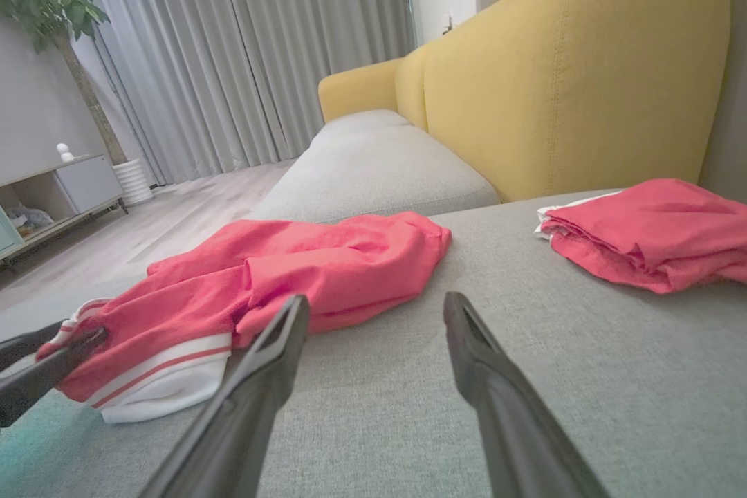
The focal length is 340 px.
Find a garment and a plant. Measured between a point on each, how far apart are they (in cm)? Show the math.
Garment: at (194, 312), depth ≈ 24.7 cm
Plant: at (49, 18), depth ≈ 234.5 cm
Offset across the image ≈ 296.8 cm
Depth offset = 234.5 - 24.7 = 209.8 cm
Straight-line distance = sqrt(offset across the image^2 + depth offset^2) = sqrt(296.8^2 + 209.8^2) = 363.5 cm
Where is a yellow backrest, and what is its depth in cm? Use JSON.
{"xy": [566, 88], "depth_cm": 52.5}
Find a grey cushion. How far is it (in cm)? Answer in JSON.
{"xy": [670, 375], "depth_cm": 19.6}
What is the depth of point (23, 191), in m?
2.213
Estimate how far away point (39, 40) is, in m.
2.464
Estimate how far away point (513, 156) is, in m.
0.677
